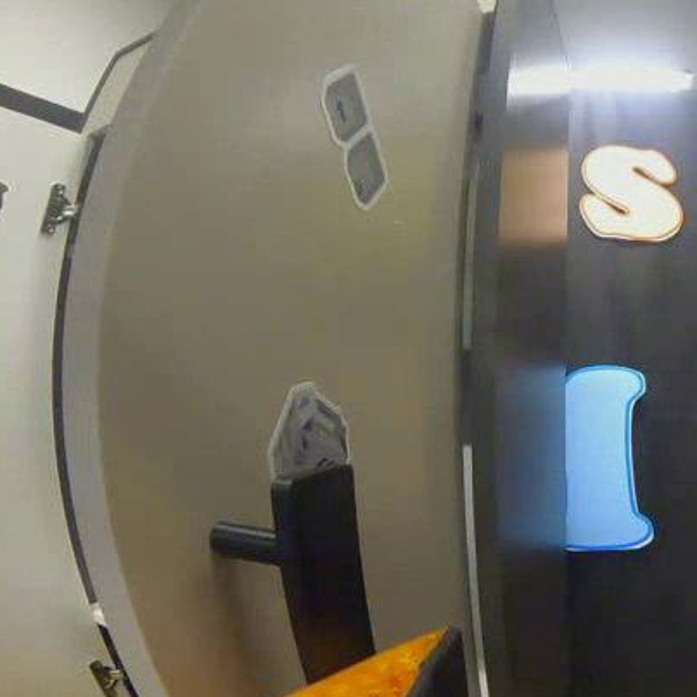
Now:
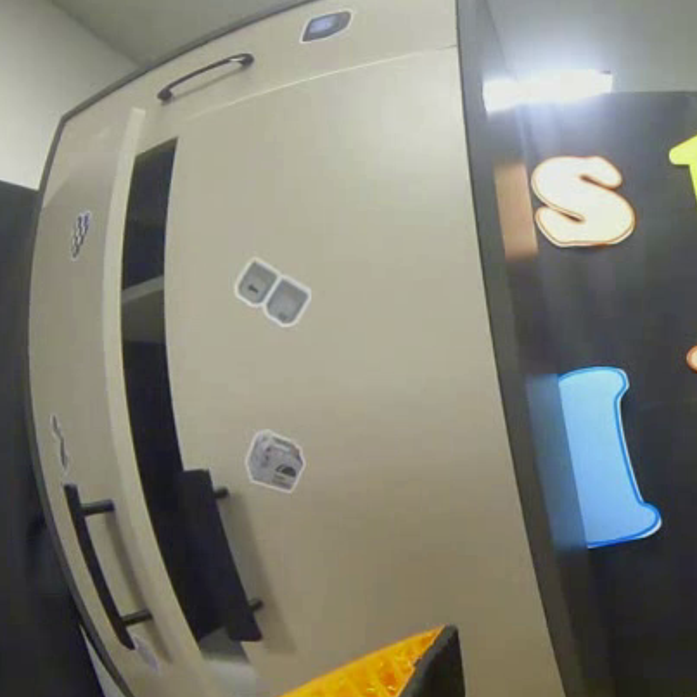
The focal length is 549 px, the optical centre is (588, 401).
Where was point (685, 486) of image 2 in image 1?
[685, 504]
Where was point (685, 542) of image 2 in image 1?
[674, 560]
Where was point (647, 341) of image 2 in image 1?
[673, 348]
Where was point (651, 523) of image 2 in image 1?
[641, 536]
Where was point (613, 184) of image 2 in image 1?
[666, 180]
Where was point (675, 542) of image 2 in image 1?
[663, 559]
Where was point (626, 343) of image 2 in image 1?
[650, 347]
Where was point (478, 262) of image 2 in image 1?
[469, 246]
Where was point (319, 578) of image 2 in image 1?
hidden
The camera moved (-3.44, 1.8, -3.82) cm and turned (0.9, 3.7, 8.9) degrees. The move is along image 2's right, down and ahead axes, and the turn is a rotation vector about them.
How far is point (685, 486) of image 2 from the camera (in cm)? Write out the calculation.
Match in image 1: (685, 504)
Lens distortion: too large to triangulate
Depth by eye ≈ 91.9 cm
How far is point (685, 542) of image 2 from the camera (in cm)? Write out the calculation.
Match in image 1: (674, 560)
Lens distortion: too large to triangulate
Depth by eye ≈ 90.8 cm
